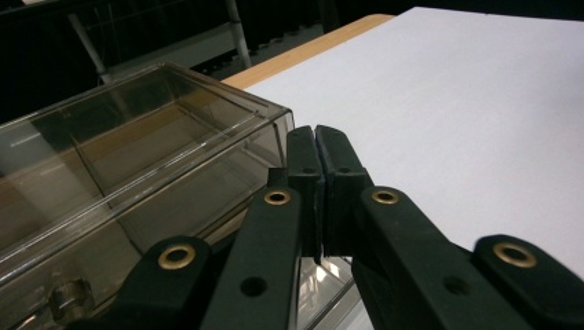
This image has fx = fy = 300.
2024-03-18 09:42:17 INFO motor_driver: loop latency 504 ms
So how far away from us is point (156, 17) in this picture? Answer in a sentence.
I'd estimate 1733 mm.
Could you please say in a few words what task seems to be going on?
Opening or handling a plastic container
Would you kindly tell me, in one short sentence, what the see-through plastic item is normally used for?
It is normally used for storing things while keeping them visible.
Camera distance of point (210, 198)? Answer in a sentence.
Its depth is about 122 mm.
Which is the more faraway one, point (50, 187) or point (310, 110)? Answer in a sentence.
I think point (310, 110).
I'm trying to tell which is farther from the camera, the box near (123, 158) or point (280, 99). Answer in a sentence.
Point (280, 99) is further away.
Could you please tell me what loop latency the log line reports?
504 ms
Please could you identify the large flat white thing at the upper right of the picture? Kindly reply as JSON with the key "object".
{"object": "white sheet covering a table"}
